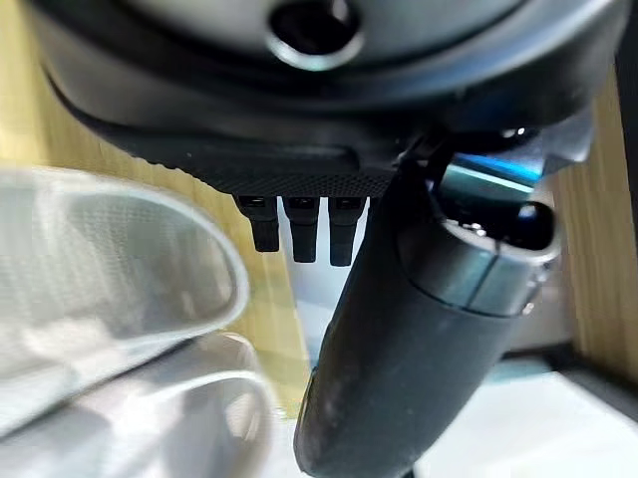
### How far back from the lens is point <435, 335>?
It's about 6.0 centimetres away.

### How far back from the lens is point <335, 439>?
It's about 8.2 centimetres away.

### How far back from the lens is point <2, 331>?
It's about 12.9 centimetres away.

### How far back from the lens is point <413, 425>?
It's about 7.4 centimetres away.

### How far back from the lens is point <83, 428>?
It's about 14.3 centimetres away.

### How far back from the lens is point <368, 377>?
It's about 7.1 centimetres away.

